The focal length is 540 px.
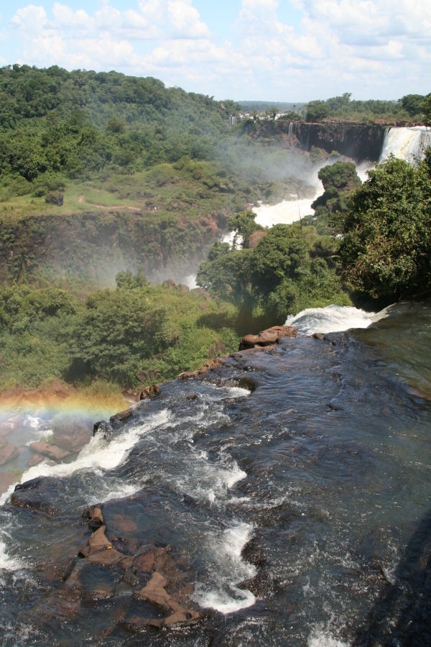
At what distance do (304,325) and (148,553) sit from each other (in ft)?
39.6

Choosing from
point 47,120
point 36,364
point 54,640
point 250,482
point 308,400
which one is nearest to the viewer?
point 54,640

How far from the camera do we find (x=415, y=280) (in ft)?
64.6

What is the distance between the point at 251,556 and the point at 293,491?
179 cm

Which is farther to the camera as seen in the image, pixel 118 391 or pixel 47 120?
pixel 47 120

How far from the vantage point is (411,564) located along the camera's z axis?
26.6 feet

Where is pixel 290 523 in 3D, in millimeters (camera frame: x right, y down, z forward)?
(1270, 3385, 9086)

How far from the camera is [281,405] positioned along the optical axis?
13.2 metres

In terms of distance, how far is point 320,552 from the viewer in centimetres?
842

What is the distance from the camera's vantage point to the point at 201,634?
712cm

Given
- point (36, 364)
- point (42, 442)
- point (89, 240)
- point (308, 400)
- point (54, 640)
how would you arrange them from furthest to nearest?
1. point (89, 240)
2. point (36, 364)
3. point (42, 442)
4. point (308, 400)
5. point (54, 640)

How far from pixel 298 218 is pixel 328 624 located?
47529mm

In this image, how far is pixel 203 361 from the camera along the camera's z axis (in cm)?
2484

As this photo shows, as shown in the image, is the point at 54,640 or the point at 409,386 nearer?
the point at 54,640

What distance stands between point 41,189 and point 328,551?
4298 cm

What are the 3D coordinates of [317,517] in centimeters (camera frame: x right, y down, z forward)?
(175, 332, 916)

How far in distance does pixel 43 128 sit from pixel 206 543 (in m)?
65.6

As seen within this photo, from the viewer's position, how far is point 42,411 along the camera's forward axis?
81.4 feet

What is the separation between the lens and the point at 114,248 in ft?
143

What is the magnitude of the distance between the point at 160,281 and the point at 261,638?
37970 millimetres

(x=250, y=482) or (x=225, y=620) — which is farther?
(x=250, y=482)

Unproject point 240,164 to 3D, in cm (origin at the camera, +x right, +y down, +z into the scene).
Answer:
(312, -2004, 6762)

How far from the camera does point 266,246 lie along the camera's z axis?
86.1 feet
